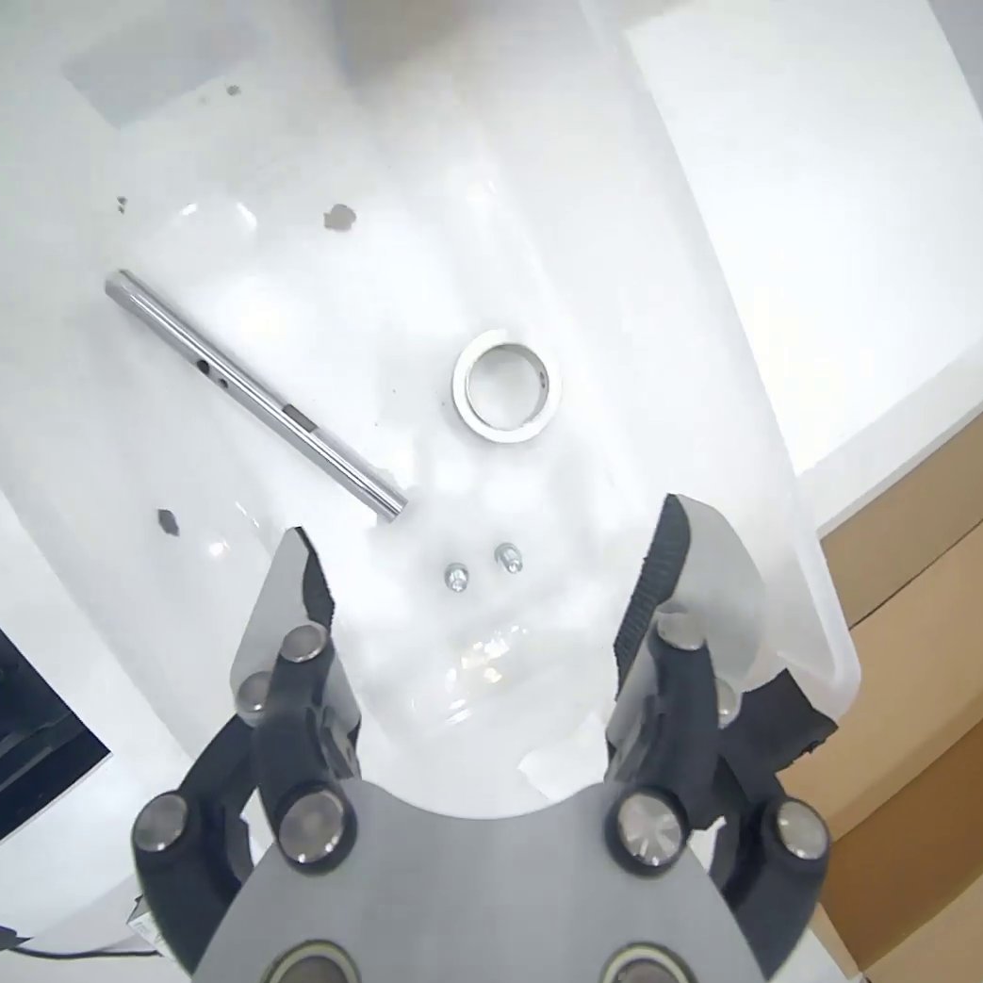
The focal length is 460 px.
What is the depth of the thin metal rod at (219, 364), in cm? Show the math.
Real span ~ 16.1 cm
Edges: (109, 275), (400, 512)
Span in the image = sqrt((400 - 109)**2 + (512 - 275)**2) = 375 px
Depth = focal length * real span / span in the image = 460 * 16.1 / 375 = 19.7 cm
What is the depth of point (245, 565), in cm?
21.8
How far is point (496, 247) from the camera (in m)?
0.216
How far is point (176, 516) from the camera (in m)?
0.211
